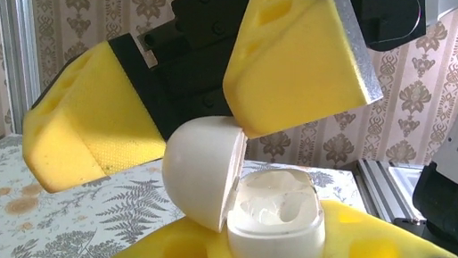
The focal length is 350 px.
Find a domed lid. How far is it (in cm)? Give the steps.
Pixel: (203, 170)
Opposite edges: (184, 214), (218, 116)
Apparent size = √((218 − 184)² + (214 − 116)²) = 104 px
Real size ≈ 2.3 cm
Distance = focal length × real size ÷ apparent size = 350 × 2.3 ÷ 104 = 7.7 cm
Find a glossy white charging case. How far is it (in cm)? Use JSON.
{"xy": [276, 232], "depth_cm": 6.3}
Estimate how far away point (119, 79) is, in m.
0.15
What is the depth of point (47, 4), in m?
0.69
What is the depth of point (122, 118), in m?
0.14
